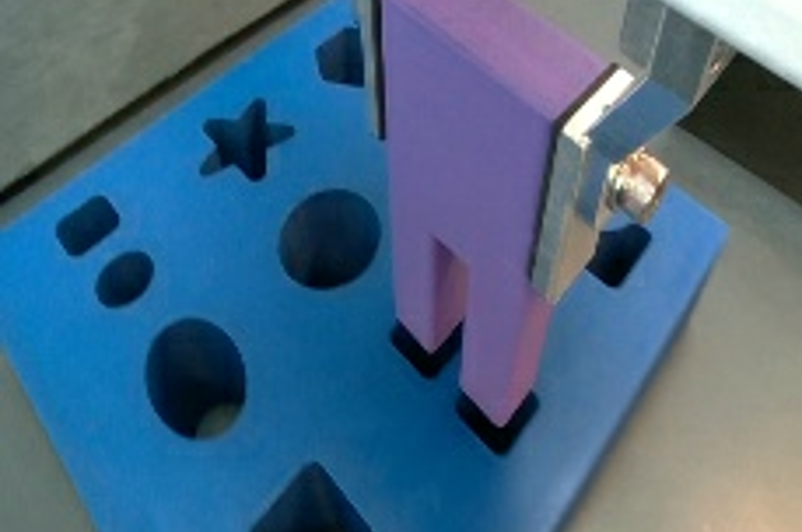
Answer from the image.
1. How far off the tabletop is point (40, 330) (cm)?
It's 5.0 centimetres up.
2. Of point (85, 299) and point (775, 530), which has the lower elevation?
Point (775, 530) is lower.
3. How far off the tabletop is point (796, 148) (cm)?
It's 2.2 centimetres up.
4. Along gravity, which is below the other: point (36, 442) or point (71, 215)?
Point (36, 442) is lower.
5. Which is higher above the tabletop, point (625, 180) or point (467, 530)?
Point (625, 180) is higher.
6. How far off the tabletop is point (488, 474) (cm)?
It's 4.9 centimetres up.
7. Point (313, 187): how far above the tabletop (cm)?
Its height is 4.9 centimetres.
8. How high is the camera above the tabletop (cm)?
The camera is at 21.7 centimetres.
